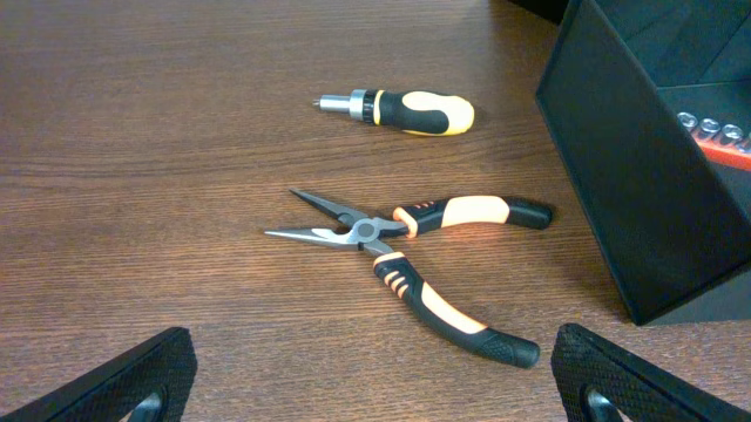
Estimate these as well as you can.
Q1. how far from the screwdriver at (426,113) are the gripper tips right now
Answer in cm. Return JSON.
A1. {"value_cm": 19}

